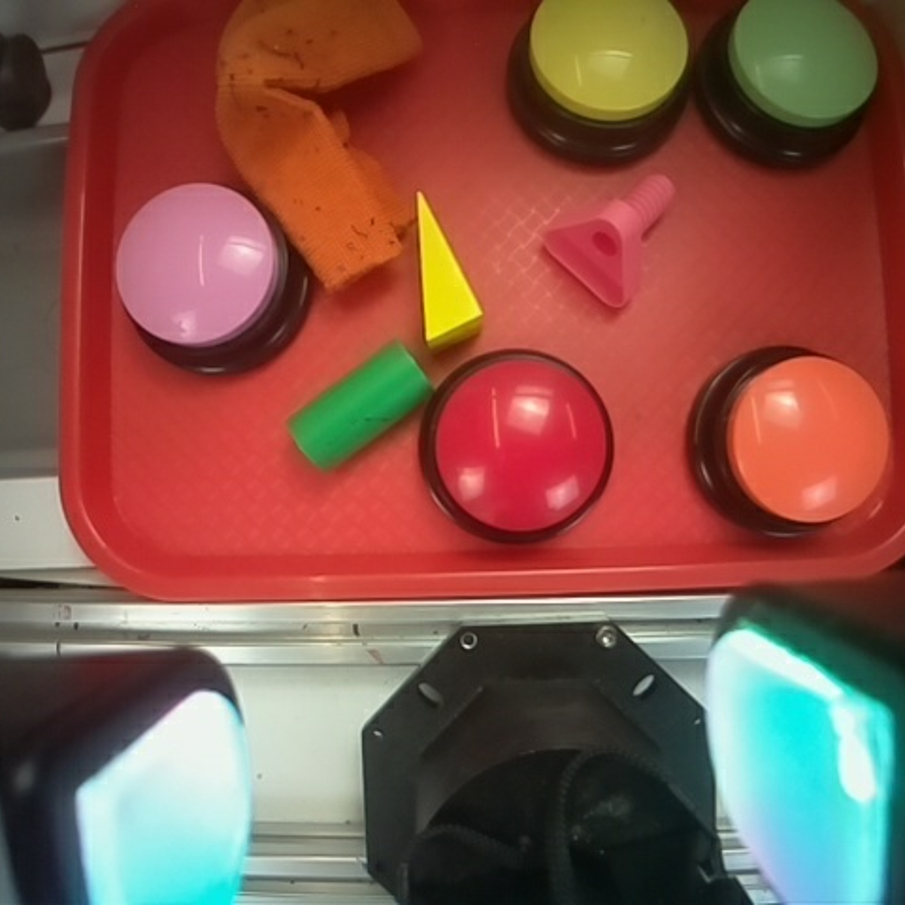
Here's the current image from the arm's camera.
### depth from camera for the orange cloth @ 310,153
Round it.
26 centimeters.

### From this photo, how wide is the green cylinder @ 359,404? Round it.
3 centimeters.

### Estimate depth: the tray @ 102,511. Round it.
28 centimeters.

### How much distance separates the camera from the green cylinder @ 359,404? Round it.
26 centimeters.

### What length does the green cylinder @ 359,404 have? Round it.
6 centimeters.

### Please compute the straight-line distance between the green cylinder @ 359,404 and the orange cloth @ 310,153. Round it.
11 centimeters.

